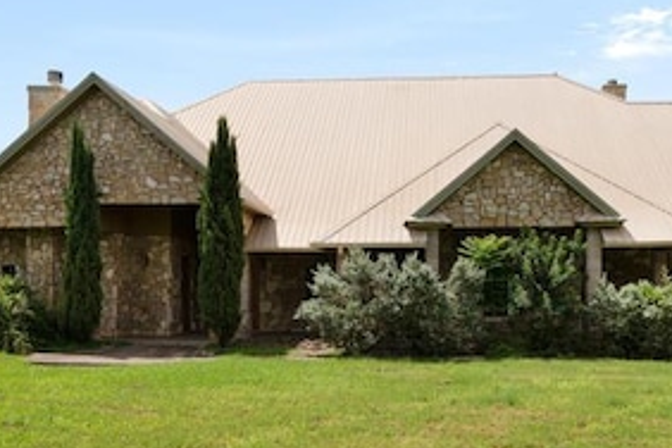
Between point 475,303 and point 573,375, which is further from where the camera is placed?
point 475,303

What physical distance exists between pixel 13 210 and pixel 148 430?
14.7 meters

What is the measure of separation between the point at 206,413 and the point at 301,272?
44.3 feet

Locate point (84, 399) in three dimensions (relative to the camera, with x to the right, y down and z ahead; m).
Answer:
(-3.24, 2.28, 10.74)

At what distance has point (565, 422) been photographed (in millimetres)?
8717

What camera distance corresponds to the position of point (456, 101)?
27841 millimetres

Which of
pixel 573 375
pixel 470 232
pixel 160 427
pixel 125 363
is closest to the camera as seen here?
pixel 160 427

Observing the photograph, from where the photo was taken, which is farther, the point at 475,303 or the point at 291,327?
the point at 291,327

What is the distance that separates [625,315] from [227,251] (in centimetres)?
905

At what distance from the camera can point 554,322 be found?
17338 mm

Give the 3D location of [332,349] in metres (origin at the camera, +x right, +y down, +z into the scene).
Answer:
(-0.07, 2.78, 18.08)

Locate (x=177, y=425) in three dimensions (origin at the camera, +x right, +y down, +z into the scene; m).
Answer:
(-1.67, 2.15, 8.73)

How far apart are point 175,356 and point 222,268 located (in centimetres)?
261

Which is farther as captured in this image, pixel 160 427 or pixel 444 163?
pixel 444 163

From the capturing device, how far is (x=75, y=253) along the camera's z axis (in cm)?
1988

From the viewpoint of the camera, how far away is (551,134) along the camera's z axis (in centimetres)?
2565

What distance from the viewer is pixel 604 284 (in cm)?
1775

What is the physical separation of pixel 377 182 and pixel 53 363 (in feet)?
37.0

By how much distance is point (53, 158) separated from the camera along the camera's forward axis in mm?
21549

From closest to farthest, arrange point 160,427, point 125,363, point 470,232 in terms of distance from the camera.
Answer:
point 160,427
point 125,363
point 470,232

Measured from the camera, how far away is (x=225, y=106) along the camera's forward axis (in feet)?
94.4

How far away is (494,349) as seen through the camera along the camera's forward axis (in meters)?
17.6

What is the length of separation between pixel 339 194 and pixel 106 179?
21.1ft
